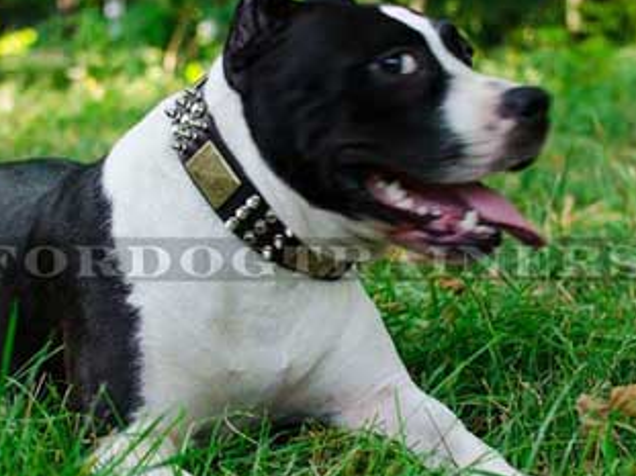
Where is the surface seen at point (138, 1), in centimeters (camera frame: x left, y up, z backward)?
(120, 158, -850)

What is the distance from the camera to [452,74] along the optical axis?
219 cm

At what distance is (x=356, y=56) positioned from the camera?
2158 mm

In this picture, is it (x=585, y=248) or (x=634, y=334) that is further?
(x=585, y=248)

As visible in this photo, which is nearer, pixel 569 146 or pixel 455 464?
pixel 455 464

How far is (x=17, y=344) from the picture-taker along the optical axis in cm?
259

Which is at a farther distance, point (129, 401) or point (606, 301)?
point (606, 301)

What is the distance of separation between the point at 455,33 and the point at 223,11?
506 centimetres

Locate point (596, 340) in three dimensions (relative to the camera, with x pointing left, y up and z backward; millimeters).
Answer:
(-600, -221, -2773)

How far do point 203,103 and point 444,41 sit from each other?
443 mm

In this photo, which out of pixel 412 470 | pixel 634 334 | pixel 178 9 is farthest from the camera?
pixel 178 9

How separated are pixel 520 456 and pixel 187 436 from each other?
0.60m

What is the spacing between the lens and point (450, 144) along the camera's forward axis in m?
2.12

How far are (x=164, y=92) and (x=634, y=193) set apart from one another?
3.21 meters

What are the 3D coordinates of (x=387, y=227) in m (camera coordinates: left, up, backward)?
(-0.12, 0.02, -2.22)

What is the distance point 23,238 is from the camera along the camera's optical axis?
2617 millimetres

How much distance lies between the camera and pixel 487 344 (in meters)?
2.67

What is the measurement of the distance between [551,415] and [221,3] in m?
5.58

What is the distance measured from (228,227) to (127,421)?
38cm

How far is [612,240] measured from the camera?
3.57 metres

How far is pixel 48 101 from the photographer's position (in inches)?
269

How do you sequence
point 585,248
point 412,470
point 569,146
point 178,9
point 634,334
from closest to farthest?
1. point 412,470
2. point 634,334
3. point 585,248
4. point 569,146
5. point 178,9

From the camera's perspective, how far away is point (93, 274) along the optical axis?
7.67 feet
